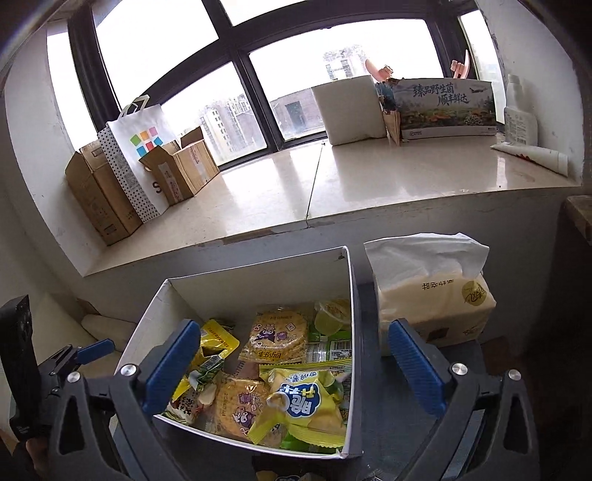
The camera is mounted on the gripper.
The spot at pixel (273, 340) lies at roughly 10.3 inches from the camera.
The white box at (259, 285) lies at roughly 11.8 inches from the camera.
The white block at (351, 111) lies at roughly 19.4 inches from the camera.
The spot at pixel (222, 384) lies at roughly 9.1 inches from the camera.
